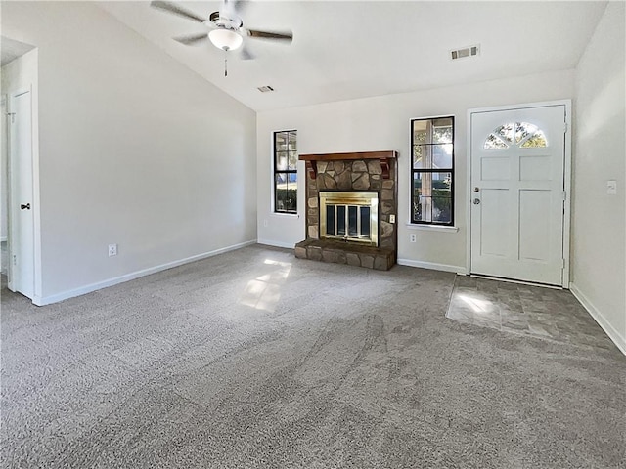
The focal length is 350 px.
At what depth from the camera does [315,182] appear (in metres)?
5.65

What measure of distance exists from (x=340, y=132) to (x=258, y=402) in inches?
173

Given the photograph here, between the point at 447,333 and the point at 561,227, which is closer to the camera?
the point at 447,333

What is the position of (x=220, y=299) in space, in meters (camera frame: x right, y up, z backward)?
(-0.96, -0.68, -3.61)

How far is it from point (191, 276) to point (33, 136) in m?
2.18

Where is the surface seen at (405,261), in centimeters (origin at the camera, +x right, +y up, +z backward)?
(134, -39, -502)

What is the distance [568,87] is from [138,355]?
4.94 metres

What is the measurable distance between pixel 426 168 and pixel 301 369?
3.51m

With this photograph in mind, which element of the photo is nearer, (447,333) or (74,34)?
(447,333)

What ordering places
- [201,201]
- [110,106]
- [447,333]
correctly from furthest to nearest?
[201,201] → [110,106] → [447,333]

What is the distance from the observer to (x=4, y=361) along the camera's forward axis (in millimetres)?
2367

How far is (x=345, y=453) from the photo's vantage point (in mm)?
1535

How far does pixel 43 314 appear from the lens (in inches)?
126

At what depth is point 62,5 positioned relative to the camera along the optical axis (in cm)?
341

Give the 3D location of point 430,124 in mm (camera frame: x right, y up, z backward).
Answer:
(1604, 1498, -4719)

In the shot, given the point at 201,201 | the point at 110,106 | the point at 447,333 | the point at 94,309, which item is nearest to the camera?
the point at 447,333

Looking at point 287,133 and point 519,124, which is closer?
point 519,124

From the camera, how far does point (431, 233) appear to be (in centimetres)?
477

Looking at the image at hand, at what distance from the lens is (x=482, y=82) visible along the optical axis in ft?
14.0

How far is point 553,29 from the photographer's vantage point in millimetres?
3170

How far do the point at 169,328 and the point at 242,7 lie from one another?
271 cm

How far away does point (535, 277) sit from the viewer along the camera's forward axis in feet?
13.4

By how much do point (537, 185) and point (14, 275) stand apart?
596cm
